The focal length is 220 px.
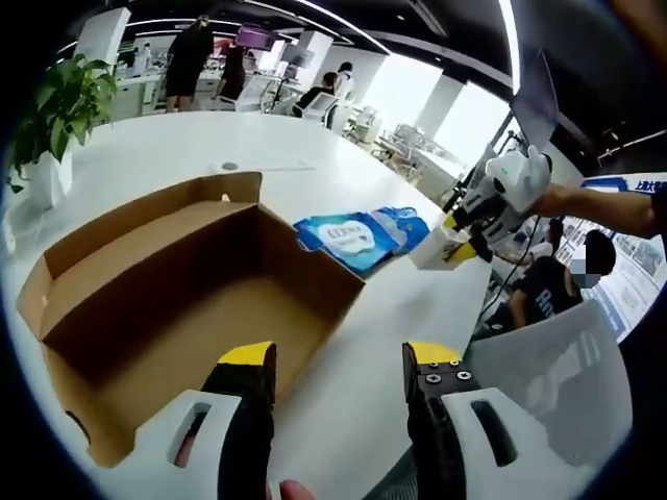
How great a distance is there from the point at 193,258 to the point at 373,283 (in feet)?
0.882

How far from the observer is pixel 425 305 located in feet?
1.202

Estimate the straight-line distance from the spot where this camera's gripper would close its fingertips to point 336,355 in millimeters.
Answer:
140

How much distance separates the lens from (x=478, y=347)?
31.6cm

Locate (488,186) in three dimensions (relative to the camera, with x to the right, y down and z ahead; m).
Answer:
(0.209, -0.087, 0.255)

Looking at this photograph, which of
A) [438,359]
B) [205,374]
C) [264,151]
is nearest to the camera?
[438,359]

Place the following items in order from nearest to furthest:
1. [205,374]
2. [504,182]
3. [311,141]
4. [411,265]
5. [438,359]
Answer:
[438,359] < [205,374] < [504,182] < [411,265] < [311,141]

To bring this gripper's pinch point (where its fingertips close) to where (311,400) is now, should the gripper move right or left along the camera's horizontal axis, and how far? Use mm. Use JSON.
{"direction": "left", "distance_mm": 30}

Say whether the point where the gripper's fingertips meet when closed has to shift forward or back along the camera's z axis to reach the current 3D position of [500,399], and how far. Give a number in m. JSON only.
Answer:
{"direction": "back", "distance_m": 0.077}

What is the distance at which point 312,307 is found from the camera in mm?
258

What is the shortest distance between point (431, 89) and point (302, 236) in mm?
5389

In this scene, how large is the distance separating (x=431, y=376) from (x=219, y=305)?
8.99 inches

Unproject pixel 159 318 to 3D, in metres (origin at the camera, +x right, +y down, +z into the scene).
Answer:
(-0.198, 0.076, 0.169)

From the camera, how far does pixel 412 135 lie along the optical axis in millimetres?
3939

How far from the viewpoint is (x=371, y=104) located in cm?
450.9

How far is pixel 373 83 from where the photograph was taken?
4.298 metres

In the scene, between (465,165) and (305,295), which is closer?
(305,295)

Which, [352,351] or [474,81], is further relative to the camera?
[474,81]

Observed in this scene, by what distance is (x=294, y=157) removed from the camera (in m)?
0.605

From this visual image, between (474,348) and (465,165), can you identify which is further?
(465,165)

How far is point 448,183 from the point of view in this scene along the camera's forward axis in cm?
202.3

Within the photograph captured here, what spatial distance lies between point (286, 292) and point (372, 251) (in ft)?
0.535

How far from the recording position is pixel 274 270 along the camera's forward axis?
267mm

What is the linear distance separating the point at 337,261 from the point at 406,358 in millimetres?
129

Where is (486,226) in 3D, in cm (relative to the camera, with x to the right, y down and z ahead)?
(20.2, -3.0, 25.9)

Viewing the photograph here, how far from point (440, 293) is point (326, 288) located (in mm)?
283

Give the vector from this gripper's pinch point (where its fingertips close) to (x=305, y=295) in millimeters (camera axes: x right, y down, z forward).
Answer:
(-40, 6, 131)
